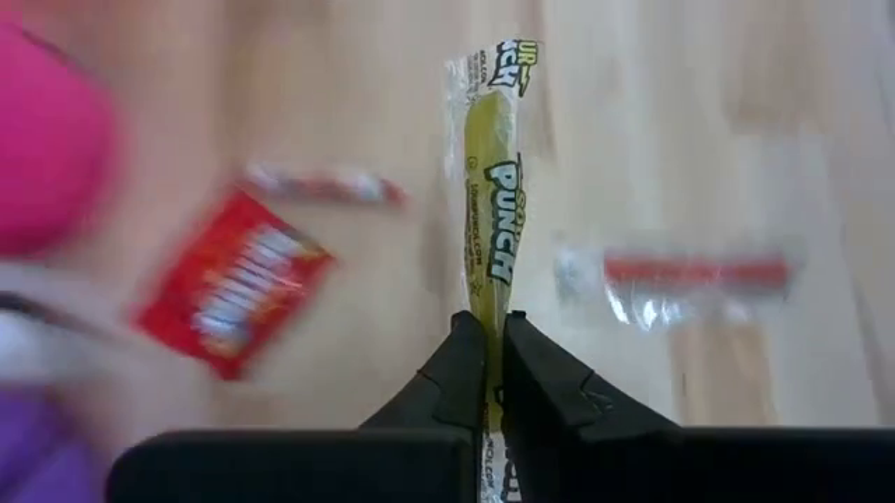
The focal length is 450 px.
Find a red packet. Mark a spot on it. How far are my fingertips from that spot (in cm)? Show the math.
Where the fingertips would meet: at (493, 334), depth ≈ 11.0 cm
Red packet: at (244, 278), depth ≈ 21.2 cm
Forward = object depth - fingertip depth = 21.2 - 11.0 = 10.2 cm
Right of the fingertips ≈ -10.7 cm
Down from the fingertips ≈ -0.8 cm
Straight-line distance = √(forward² + right² + down²) = √(10.2² + (-10.7)² + (-0.8)²) = 14.8 cm
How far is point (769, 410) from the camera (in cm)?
19.6
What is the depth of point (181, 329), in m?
0.21
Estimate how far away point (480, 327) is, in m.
0.10
